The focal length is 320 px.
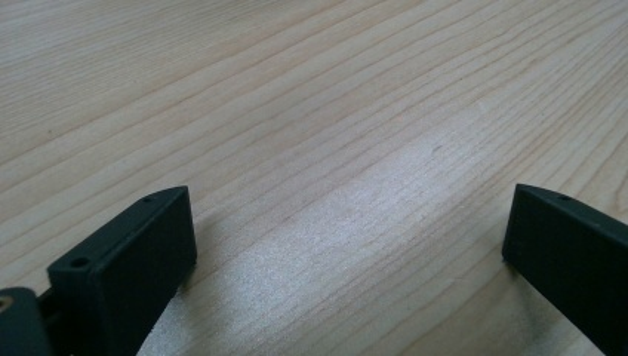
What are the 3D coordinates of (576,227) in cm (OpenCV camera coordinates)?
(6.0, 1.1, 7.3)

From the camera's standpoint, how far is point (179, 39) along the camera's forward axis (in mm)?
168

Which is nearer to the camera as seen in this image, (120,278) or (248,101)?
(120,278)

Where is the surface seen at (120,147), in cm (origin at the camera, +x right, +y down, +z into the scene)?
(-8.3, -1.3, 13.7)

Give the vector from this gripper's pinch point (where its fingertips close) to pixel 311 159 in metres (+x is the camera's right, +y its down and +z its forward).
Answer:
(-0.011, -0.016, 0.024)

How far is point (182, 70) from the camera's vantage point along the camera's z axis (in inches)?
6.20

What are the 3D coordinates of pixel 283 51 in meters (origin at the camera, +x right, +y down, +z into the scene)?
(-0.016, -0.065, 0.164)

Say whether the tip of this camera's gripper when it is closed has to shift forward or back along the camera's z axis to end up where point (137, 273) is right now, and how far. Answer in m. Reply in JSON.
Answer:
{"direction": "back", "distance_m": 0.047}

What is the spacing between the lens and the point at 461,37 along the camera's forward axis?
16.9cm

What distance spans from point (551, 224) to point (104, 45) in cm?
20.5

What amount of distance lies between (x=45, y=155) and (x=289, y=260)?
115 mm

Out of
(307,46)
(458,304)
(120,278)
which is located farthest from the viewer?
(307,46)

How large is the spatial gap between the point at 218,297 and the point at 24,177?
99 millimetres

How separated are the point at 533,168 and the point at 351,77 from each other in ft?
0.296

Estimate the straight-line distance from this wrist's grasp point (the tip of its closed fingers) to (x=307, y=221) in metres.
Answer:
0.020

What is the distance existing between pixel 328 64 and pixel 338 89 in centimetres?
1.7

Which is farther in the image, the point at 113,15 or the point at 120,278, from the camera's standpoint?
the point at 113,15

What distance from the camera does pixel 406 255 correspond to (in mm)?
121

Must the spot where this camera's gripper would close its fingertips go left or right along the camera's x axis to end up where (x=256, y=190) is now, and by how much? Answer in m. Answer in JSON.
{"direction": "left", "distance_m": 0.033}

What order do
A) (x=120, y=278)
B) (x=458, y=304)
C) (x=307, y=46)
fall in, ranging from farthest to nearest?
1. (x=307, y=46)
2. (x=458, y=304)
3. (x=120, y=278)

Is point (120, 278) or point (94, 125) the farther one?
point (94, 125)

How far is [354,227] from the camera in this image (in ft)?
0.413

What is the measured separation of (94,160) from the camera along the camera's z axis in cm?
13.4

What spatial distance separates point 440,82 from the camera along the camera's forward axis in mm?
156

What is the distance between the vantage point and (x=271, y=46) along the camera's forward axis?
0.543 feet

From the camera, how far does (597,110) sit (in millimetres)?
148

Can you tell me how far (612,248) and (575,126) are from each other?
0.106 meters
